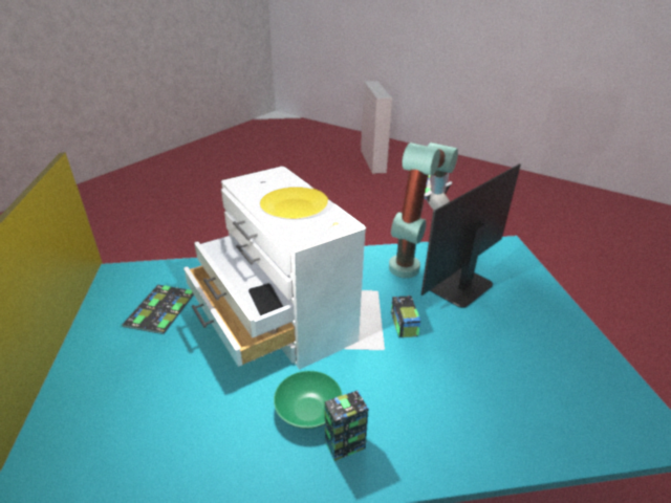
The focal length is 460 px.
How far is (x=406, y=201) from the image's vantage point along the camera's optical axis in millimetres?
1671

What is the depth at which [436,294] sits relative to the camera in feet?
5.595

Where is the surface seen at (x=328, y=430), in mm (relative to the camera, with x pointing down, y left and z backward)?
(442, 17, -1137)

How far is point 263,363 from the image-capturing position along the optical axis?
142.3 centimetres

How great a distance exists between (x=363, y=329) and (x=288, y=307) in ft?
1.204

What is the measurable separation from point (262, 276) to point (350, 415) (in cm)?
57.7

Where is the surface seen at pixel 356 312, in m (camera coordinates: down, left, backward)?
(0.190, -0.067, -1.423)

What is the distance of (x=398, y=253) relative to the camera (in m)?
1.775

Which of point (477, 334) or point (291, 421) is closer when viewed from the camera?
point (291, 421)

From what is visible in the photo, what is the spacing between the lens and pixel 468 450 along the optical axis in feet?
3.891

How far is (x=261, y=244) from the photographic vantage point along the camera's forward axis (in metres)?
1.316

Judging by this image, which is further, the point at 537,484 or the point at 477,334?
the point at 477,334

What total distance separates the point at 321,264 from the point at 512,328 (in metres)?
0.754

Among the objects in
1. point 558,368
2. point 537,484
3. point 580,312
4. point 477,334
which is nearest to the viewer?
point 537,484

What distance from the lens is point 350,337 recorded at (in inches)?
57.79

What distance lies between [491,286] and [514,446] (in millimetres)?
675

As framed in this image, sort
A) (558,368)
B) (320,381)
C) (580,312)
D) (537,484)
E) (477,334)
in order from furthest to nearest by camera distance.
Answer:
1. (580,312)
2. (477,334)
3. (558,368)
4. (320,381)
5. (537,484)

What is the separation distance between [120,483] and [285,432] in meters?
0.410

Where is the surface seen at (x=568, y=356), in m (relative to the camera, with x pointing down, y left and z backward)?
(0.335, -0.741, -1.460)

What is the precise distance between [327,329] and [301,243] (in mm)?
324

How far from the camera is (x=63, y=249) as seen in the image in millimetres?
1529

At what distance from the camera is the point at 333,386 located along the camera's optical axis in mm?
1301

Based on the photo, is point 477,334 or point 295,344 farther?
point 477,334
